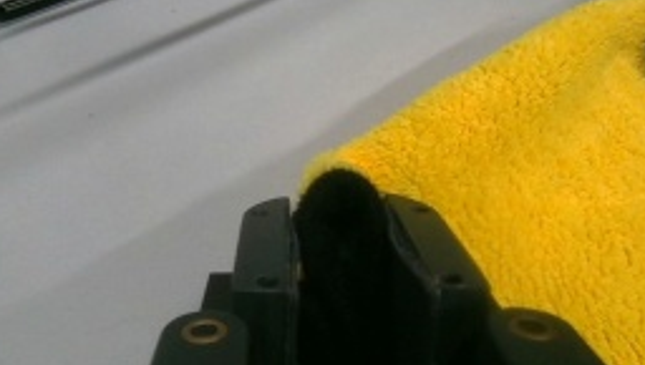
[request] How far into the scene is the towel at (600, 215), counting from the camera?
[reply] 0.112 metres.
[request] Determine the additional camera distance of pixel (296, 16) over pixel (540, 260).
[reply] 0.052 metres.
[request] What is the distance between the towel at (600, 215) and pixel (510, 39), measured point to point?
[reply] 0.079 metres.
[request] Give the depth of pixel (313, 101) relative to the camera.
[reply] 0.141 metres.
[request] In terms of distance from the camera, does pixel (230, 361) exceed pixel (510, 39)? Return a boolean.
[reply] False
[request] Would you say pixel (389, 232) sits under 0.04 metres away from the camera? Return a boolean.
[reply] False
